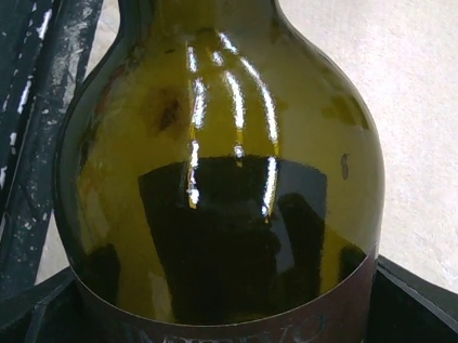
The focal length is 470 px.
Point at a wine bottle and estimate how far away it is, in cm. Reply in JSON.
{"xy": [219, 162], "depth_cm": 7.9}
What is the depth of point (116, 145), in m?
0.083
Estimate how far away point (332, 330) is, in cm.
9.2
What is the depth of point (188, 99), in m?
0.081
